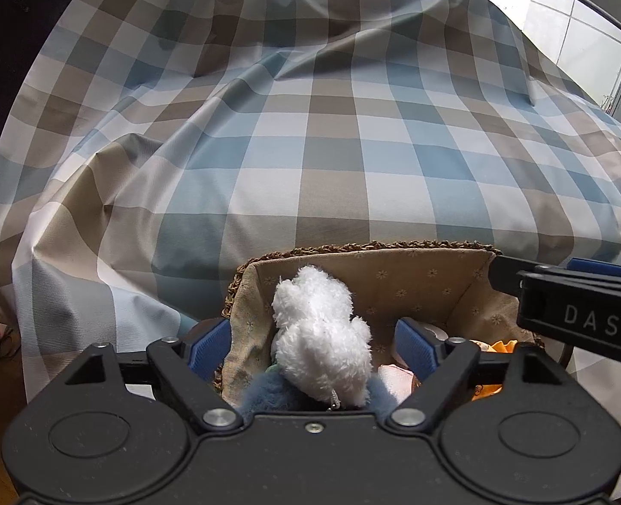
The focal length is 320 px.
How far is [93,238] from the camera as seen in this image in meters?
0.240

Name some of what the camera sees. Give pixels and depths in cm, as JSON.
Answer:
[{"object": "fluffy white plush toy", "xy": [319, 338], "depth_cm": 15.7}, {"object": "blue-grey furry soft toy", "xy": [270, 391], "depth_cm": 16.9}]

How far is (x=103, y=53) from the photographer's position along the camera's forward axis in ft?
1.265

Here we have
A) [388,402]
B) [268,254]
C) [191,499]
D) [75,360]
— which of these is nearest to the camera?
[191,499]

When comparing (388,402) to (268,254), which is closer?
(388,402)

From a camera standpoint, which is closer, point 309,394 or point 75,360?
point 75,360

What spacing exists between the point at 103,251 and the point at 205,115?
202 millimetres

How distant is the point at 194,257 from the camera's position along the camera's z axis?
259 millimetres

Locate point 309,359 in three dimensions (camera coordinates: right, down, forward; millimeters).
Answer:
(-1, 54, 157)

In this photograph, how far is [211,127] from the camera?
13.80 inches

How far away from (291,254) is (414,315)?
0.140 meters

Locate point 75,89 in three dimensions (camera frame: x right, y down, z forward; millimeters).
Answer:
(-381, -261, 362)

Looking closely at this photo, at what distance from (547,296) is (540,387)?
36 millimetres

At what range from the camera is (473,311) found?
267 mm

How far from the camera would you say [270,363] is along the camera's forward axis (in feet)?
0.812

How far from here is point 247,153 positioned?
32.7 centimetres

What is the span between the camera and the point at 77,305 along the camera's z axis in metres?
0.156

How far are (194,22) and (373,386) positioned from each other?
25.44 inches
